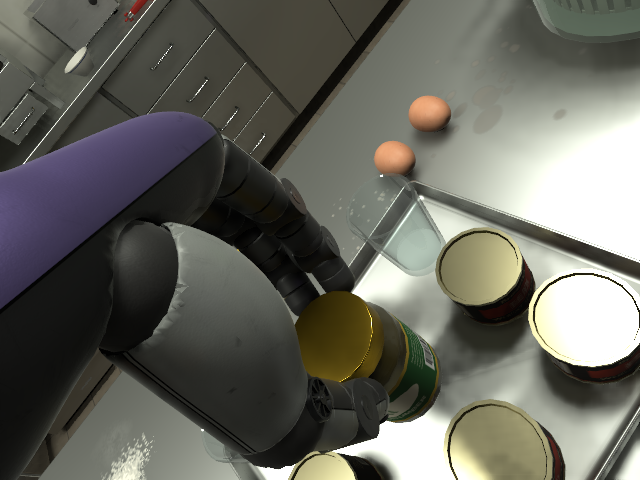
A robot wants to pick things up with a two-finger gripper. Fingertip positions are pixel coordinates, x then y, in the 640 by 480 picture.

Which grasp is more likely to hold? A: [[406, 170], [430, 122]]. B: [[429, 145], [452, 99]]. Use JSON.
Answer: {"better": "B", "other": "finger_hits_object"}

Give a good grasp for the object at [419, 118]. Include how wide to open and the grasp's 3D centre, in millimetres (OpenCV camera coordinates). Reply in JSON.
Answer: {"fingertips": [[435, 145], [442, 97]], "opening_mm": 75, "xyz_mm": [144, -144, 537]}

